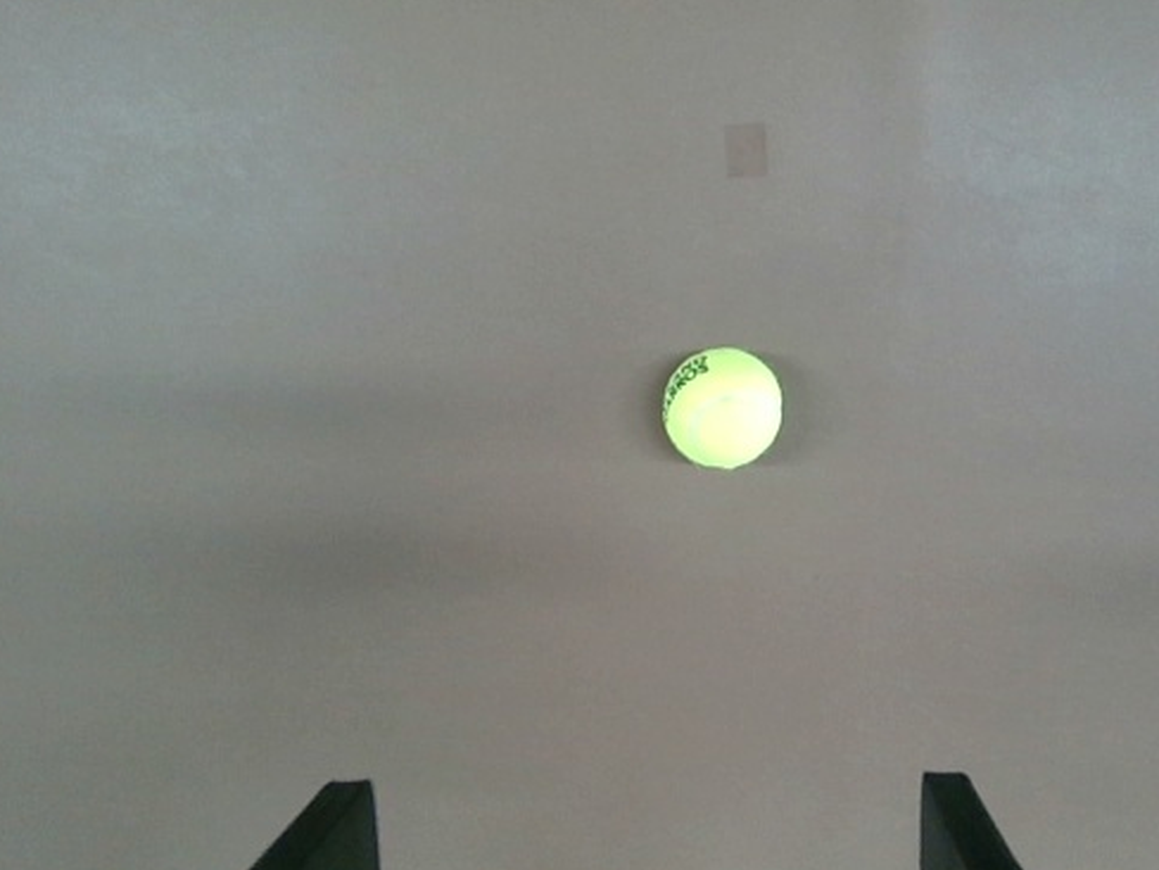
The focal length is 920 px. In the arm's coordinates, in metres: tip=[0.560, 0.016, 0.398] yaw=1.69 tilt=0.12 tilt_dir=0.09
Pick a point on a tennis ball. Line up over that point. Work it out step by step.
Tennis ball: at (723, 391)
Going straight down, the gripper lands at: (695, 433)
Offset right in the image ~ 0.016 m
Offset up in the image ~ 0.023 m
Image right, in the arm's axes = (cos(yaw), sin(yaw)) = (cos(1.69), sin(1.69)) = (-0.119, 0.993)
Image up, in the arm's axes = (-sin(yaw), cos(yaw)) = (-0.993, -0.119)
Move = offset right * image right + offset up * image up = 0.016 * (-0.119, 0.993) + 0.023 * (-0.993, -0.119) = (-0.025, 0.013) m
Goal = tip + move = (0.560, 0.016) + (-0.025, 0.013) = (0.535, 0.029) m
Distance to move = sqrt((-0.025)**2 + 0.013**2) = 0.028 m
Lined up to begin with (within 0.02 m)? 0.028 >= 0.02, so no
